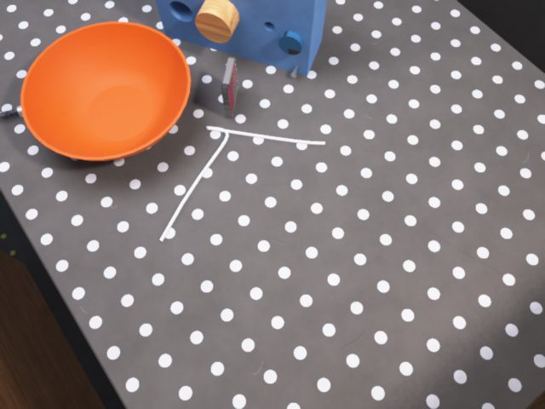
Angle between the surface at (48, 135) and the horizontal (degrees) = 61
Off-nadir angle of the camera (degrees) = 23
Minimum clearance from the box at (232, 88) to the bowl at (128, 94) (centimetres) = 3
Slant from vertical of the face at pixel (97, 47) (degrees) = 34
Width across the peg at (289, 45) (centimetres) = 3
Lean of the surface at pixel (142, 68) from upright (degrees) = 49
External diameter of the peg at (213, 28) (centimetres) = 4
